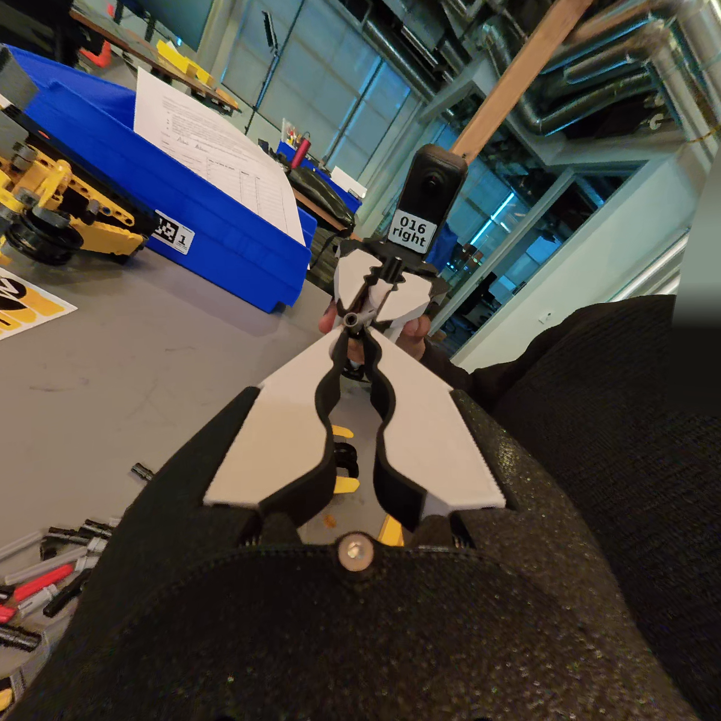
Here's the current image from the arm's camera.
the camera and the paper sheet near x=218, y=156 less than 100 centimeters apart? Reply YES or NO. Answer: YES
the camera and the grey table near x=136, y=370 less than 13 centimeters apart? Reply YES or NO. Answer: NO
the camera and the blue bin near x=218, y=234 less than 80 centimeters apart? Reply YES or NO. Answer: YES
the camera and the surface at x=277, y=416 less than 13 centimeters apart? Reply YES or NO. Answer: YES
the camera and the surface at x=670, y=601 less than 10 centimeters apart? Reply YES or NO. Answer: NO
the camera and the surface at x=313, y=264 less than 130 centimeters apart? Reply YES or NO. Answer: NO
